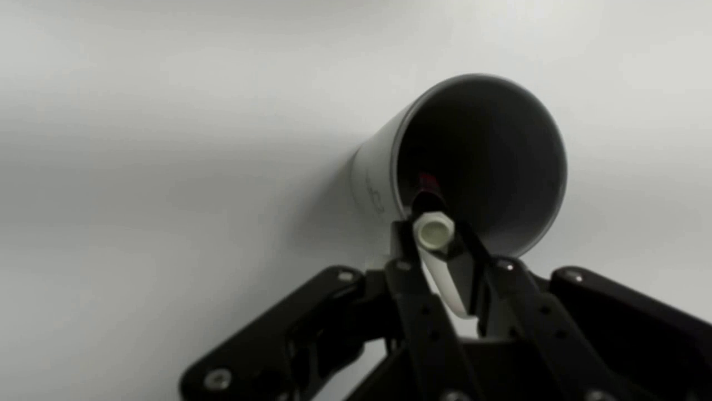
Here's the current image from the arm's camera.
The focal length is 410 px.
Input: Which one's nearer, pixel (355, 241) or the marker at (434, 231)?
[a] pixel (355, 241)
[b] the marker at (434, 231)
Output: [b]
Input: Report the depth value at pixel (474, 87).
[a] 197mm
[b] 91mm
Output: [a]
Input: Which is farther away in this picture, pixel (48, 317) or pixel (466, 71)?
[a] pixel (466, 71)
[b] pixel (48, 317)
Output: [a]
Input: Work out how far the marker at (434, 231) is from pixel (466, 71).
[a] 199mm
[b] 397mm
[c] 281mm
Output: [a]
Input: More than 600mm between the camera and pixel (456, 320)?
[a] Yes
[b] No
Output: [b]
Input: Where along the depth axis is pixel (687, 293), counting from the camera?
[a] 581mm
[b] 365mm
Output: [b]
